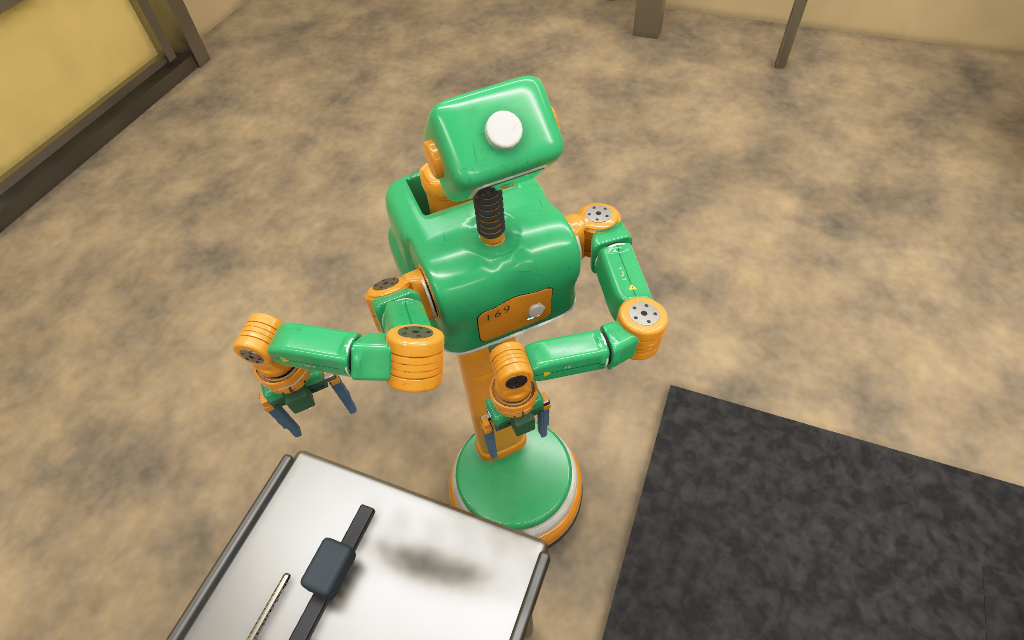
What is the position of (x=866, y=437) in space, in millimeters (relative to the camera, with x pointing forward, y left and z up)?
(2046, -1190, -394)

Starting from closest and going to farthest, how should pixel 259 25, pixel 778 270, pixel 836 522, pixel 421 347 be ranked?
1. pixel 421 347
2. pixel 836 522
3. pixel 778 270
4. pixel 259 25

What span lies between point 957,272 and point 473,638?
2.432 meters

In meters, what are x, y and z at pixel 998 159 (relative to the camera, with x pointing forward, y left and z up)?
(2.823, -2.253, 0.743)

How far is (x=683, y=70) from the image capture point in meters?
3.383

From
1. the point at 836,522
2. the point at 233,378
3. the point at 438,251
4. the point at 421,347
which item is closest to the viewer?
the point at 421,347

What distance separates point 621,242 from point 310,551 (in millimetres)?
807

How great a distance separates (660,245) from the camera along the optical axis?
8.568ft

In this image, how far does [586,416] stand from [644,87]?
202.9cm

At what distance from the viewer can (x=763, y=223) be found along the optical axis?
8.718ft

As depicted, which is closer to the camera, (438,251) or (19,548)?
(438,251)

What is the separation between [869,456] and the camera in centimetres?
197.7

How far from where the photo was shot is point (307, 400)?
0.852 m

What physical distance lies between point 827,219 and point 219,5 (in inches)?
151.85

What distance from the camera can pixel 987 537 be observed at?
5.938ft

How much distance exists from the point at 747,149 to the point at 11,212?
353.6 centimetres

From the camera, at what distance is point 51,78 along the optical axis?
300.2 cm

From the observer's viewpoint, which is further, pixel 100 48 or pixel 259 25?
pixel 259 25

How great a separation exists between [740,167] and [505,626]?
2468 millimetres

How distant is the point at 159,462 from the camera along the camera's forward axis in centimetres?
212.5

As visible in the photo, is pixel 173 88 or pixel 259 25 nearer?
pixel 173 88

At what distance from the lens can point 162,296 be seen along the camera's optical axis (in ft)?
8.479

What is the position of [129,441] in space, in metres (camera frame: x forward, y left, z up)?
(2.180, 1.368, -0.435)
